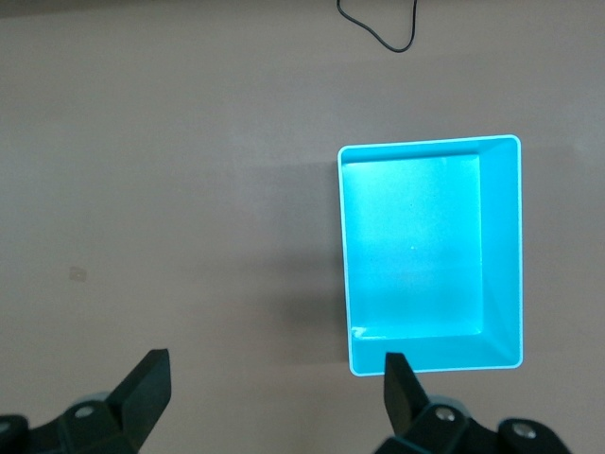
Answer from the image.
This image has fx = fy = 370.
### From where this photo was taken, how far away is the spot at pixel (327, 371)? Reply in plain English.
Along the camera's viewing axis, the spot at pixel (327, 371) is 24.4 inches out.

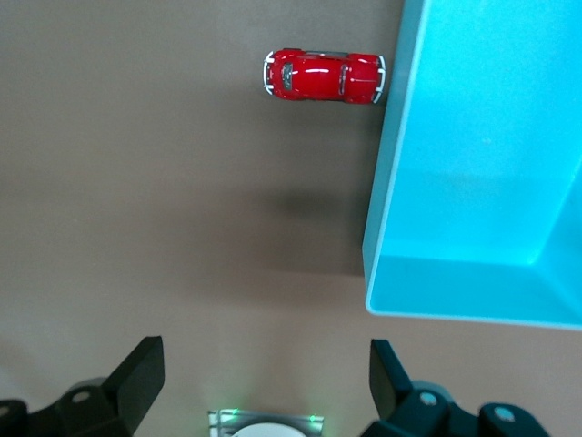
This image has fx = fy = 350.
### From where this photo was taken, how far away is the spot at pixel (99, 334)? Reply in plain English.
Along the camera's viewing axis, the spot at pixel (99, 334) is 20.6 inches out.

